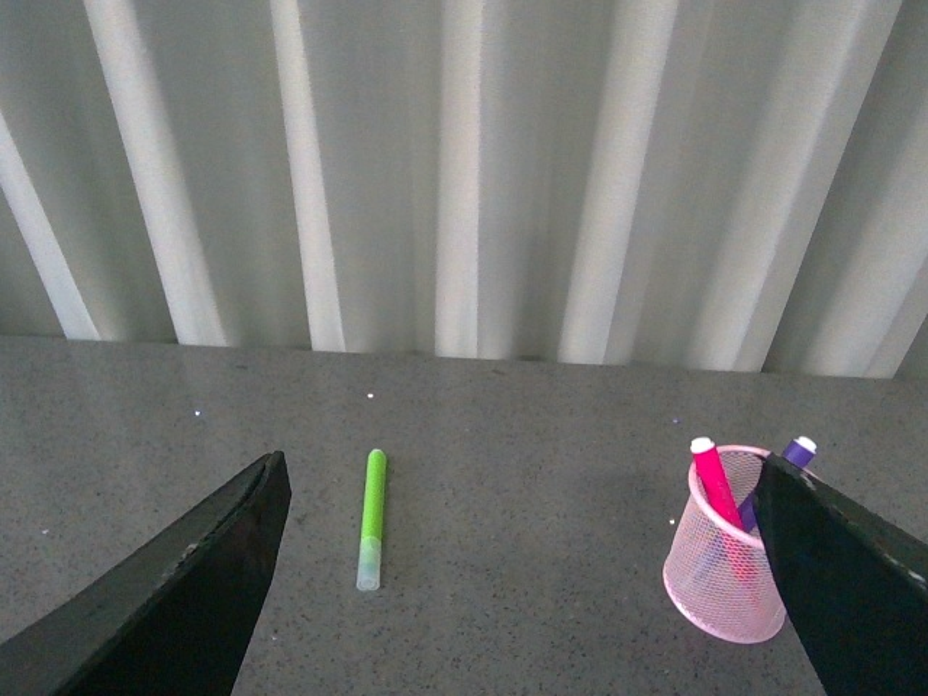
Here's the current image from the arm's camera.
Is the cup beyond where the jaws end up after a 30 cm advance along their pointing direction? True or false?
false
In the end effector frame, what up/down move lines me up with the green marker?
26.2 cm down
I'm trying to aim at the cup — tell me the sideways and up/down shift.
15.3 cm right, 22.2 cm down
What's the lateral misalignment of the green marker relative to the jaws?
7.8 cm left
